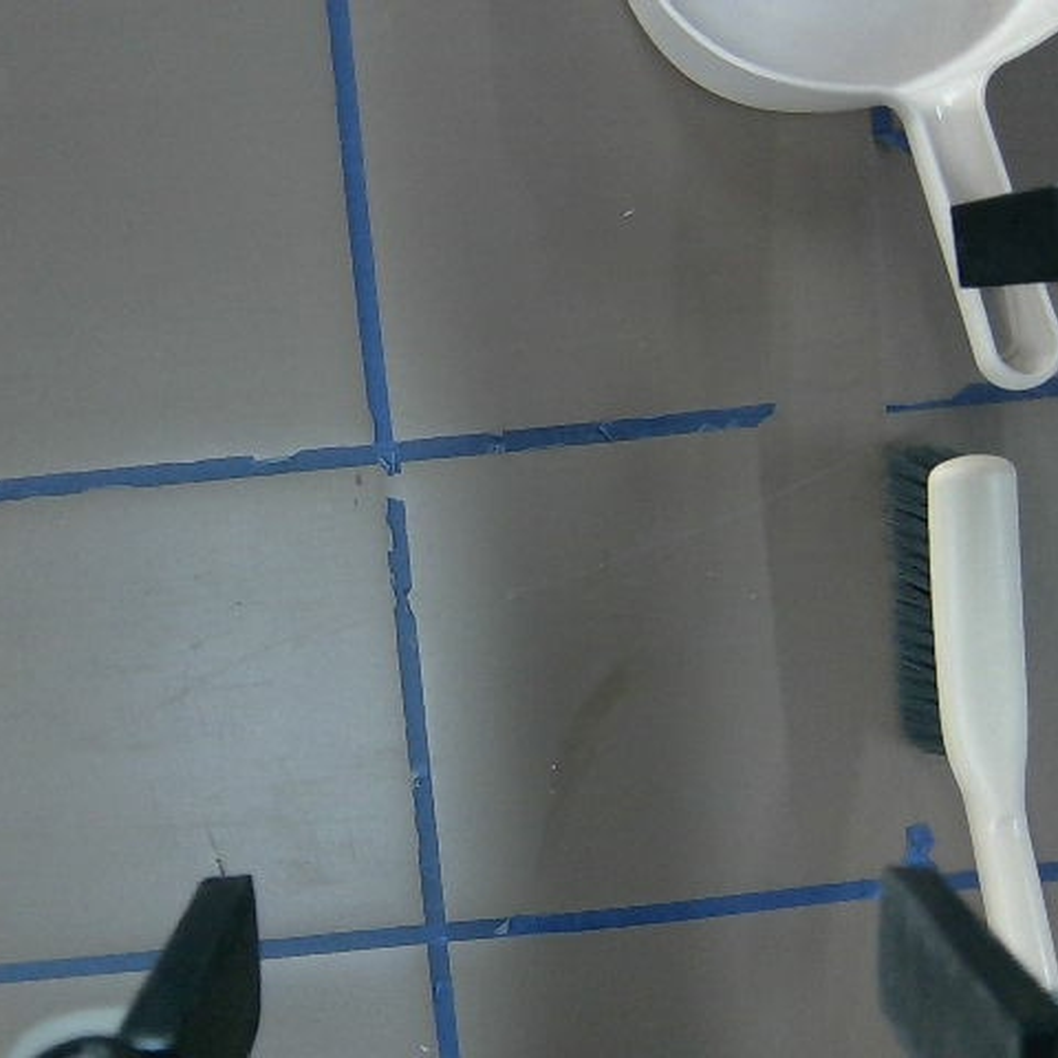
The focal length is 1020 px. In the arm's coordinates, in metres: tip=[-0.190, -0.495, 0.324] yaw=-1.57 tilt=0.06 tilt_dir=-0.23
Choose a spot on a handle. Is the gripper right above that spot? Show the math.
Handle: at (1017, 353)
Where the gripper would land: (504, 616)
Error right in the picture ~ 0.215 m
Error up in the picture ~ 0.114 m
Picture right, in the arm's axes = (cos(yaw), sin(yaw)) = (cos(-1.57), sin(-1.57)) = (0.001, -1.000)
Picture up, in the arm's axes = (-sin(yaw), cos(yaw)) = (1.000, 0.001)
Move = error right * picture right + error up * picture up = 0.215 * (0.001, -1.000) + 0.114 * (1.000, 0.001) = (0.114, -0.215) m
New position = tip + move = (-0.190, -0.495) + (0.114, -0.215) = (-0.076, -0.710) m
Length of the move = sqrt(0.114**2 + (-0.215)**2) = 0.243 m
Lined up (within 0.02 m)? 0.243 >= 0.02, so no
